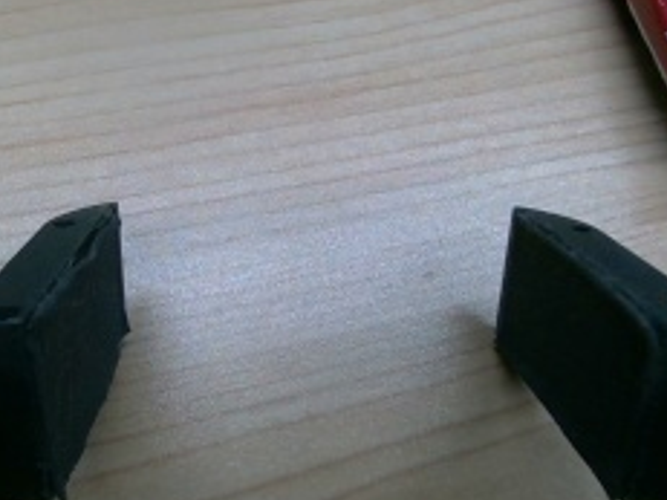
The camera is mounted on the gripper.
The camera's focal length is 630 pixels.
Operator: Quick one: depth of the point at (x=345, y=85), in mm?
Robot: Its depth is about 135 mm.
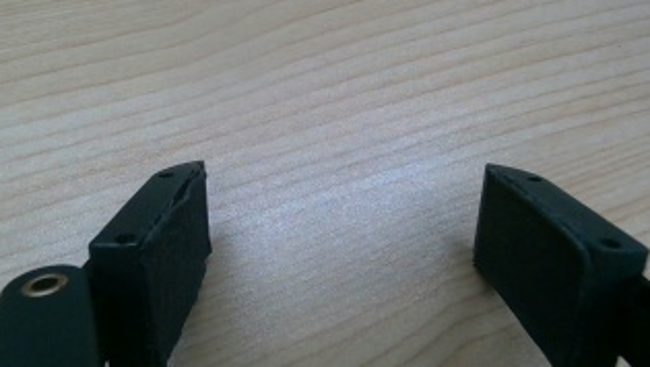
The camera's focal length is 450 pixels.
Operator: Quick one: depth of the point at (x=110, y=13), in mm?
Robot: Its depth is about 142 mm.
